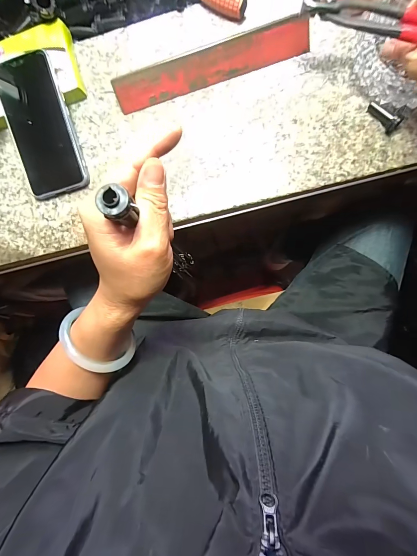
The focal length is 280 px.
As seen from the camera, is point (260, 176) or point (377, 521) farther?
point (260, 176)

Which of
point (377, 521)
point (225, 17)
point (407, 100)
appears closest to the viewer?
point (377, 521)

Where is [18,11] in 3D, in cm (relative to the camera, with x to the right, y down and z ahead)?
(-23.9, -33.6, 34.8)

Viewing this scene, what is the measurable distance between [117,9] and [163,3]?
0.198 feet

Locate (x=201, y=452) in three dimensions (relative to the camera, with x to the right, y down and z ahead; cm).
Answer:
(-0.5, 13.0, 20.6)

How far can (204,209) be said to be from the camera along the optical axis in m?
0.329

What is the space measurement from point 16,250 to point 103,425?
0.859 ft

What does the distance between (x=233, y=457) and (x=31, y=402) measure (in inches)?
7.26

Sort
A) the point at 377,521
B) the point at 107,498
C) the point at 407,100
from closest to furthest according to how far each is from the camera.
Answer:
the point at 377,521
the point at 107,498
the point at 407,100

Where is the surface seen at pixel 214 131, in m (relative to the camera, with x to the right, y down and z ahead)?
(0.007, -0.176, 0.330)

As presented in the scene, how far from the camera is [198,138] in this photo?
1.089 ft

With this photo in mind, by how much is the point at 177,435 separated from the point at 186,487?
39 mm

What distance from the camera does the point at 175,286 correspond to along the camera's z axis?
2.706 feet

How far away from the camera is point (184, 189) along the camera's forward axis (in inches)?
13.08

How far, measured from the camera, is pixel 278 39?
0.311 metres

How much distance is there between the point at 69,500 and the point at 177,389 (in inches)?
4.36

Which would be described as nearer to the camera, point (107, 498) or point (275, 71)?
point (107, 498)

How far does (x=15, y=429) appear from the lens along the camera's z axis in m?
0.234

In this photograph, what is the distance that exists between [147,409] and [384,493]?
17.2cm

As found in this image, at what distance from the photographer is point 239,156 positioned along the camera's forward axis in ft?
1.068

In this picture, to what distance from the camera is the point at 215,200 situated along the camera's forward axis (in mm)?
328

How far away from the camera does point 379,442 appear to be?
0.612ft

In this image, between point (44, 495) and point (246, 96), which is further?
point (246, 96)
